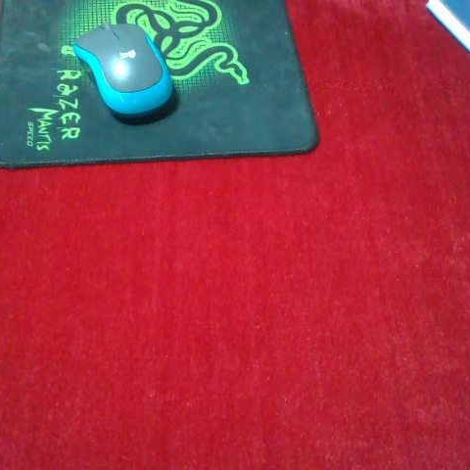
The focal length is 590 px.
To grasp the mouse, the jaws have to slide left.
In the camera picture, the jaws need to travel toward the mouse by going up.
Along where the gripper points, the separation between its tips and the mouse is 34.5 centimetres.
